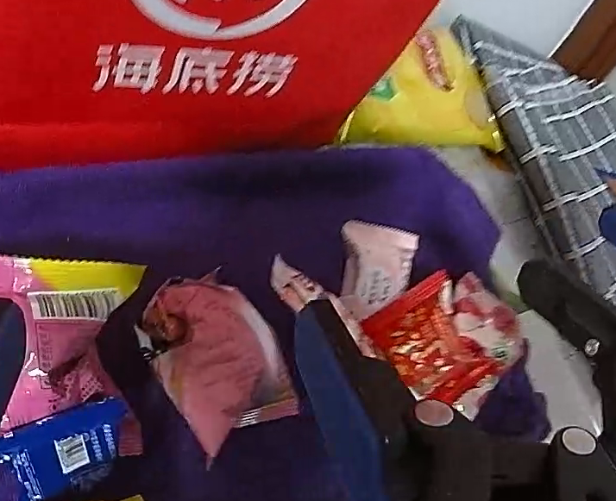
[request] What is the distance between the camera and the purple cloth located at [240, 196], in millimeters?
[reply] 299
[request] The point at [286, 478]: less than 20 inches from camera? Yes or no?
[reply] yes
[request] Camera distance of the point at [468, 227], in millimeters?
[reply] 353
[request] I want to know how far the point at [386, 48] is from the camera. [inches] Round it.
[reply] 10
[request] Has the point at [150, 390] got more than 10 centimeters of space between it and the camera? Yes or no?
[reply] yes
